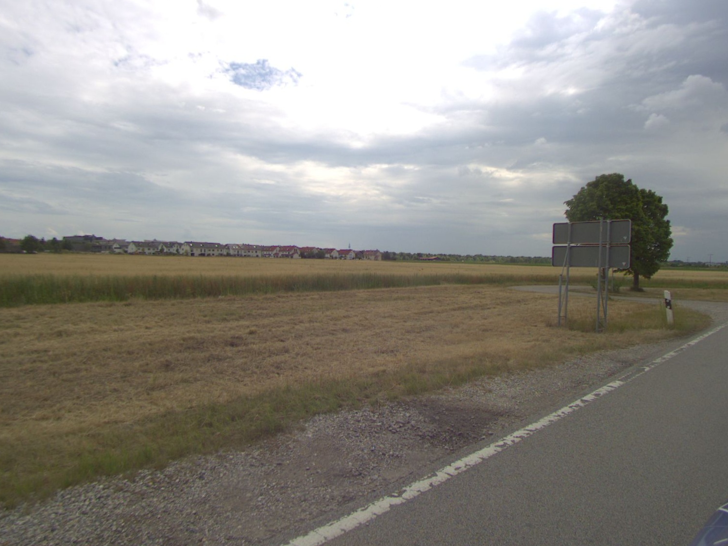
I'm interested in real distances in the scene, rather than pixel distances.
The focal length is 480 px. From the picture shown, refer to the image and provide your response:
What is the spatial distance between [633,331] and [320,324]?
25.1ft

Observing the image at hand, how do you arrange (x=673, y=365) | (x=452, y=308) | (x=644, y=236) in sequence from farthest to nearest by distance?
(x=644, y=236) > (x=452, y=308) > (x=673, y=365)

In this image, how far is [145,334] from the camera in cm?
986

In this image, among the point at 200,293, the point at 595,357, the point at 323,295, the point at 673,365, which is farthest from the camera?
the point at 323,295

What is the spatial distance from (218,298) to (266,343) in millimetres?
9562

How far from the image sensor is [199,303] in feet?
52.9

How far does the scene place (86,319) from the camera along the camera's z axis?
11346 millimetres

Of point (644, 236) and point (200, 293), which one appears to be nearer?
point (200, 293)

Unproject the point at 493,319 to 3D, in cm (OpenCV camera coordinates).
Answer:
(385, 135, 1460)

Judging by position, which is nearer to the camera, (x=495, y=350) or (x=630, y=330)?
(x=495, y=350)

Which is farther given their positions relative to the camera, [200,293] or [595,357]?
[200,293]

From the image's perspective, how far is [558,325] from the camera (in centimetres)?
1339

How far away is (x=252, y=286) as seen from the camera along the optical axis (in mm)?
21788

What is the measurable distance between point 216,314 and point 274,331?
3.51m

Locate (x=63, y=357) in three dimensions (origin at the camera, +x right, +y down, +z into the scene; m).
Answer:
(-4.77, 1.30, 7.48)

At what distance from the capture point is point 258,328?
36.7ft

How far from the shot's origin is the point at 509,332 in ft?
40.3

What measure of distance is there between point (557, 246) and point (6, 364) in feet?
44.0

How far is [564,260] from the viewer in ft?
46.7

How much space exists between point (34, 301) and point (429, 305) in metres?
13.2

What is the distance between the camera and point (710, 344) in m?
9.94

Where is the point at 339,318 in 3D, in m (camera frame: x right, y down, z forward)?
(-0.70, 1.26, 13.75)

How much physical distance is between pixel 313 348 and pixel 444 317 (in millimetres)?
6807
